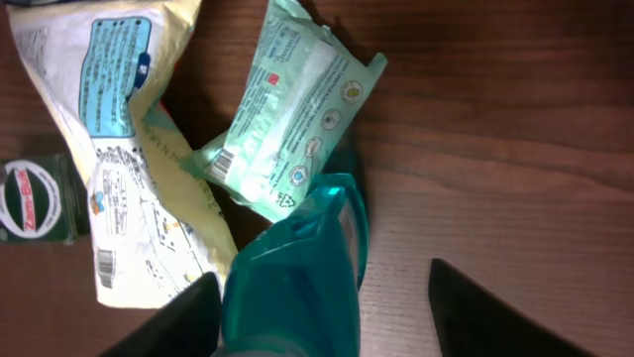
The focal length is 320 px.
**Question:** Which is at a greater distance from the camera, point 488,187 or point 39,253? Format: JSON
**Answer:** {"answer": "point 39,253"}

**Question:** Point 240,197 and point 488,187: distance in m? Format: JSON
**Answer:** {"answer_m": 0.150}

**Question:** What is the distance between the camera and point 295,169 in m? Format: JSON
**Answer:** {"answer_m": 0.185}

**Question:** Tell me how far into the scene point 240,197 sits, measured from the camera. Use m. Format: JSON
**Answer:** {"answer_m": 0.197}

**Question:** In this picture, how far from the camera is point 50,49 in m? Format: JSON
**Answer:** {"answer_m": 0.163}

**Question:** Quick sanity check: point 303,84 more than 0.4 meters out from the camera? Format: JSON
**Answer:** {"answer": false}

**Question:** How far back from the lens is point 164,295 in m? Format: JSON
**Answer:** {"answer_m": 0.185}

